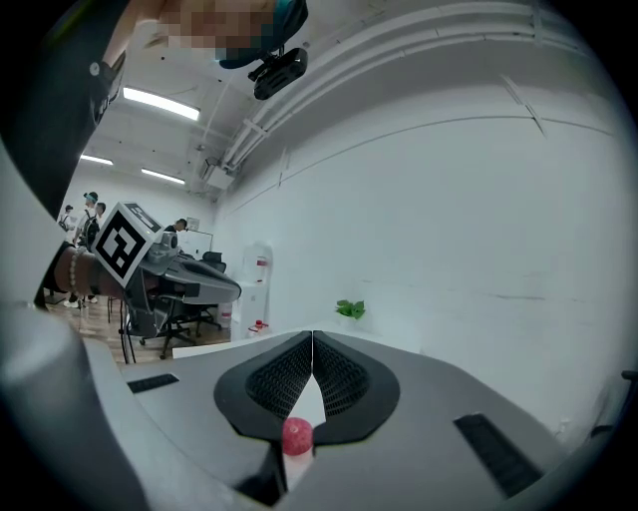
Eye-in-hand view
Looking through the camera, the surface at (191, 171) is about 100.5 inches away.
Of the two, the surface at (328, 324) and the surface at (313, 385), the one nearest the camera is the surface at (313, 385).
Taking the surface at (395, 221) as the reference, the surface at (295, 265) is farther away by 19.8 inches.
Of the pair the surface at (379, 147) and the surface at (446, 328), the one farther out is the surface at (379, 147).
The surface at (313, 385) lies at a distance from the surface at (328, 324) of about 20.2 inches.
The direct distance between the surface at (395, 221) and the surface at (191, 171) works out to 162.8 inches.
The distance separating the surface at (379, 147) and the surface at (446, 328) is roughly 46.9 inches.
